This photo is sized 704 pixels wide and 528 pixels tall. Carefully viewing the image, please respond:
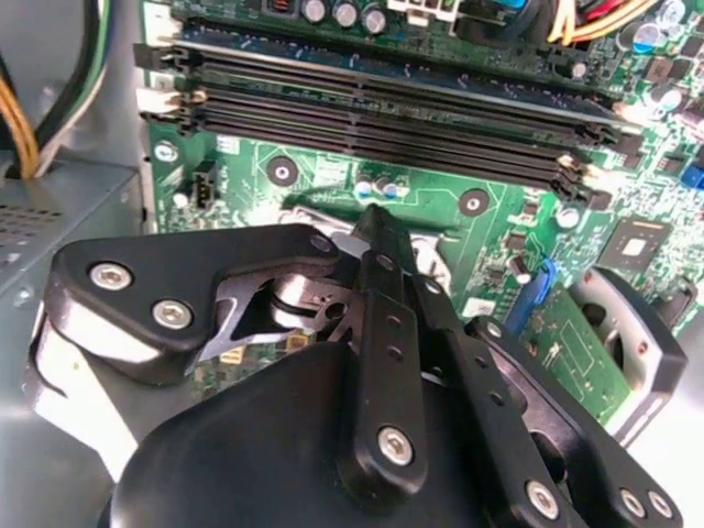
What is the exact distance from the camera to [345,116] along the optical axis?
148 mm

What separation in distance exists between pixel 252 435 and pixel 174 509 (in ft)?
0.050

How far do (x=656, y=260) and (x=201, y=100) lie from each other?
0.629ft

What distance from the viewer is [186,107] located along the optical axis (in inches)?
5.47

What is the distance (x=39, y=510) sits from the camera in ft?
0.452

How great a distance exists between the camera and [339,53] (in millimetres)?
131

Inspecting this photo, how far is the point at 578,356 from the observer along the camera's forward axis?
15.1cm

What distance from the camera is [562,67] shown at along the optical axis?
13.7 centimetres

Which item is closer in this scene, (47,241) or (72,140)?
(47,241)

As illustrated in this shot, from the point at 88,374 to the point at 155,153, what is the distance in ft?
0.368

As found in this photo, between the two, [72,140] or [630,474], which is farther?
[72,140]

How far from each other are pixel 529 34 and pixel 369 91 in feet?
0.164

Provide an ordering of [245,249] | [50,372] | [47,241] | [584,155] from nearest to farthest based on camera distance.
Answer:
[50,372], [245,249], [47,241], [584,155]

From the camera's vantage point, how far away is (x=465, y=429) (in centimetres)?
8.2

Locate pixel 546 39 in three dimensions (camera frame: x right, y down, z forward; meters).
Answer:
(0.053, -0.060, 0.117)

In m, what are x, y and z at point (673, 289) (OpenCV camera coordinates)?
(0.141, 0.013, 0.188)

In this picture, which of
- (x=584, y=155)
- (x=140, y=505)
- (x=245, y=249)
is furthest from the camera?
(x=584, y=155)

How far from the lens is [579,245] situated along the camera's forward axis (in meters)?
0.181

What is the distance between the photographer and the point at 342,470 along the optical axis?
0.210ft

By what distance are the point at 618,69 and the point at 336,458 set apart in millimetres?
151

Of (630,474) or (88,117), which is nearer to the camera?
(630,474)

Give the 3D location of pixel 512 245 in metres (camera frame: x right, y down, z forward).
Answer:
(0.067, -0.006, 0.180)

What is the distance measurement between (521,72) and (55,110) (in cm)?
15.6
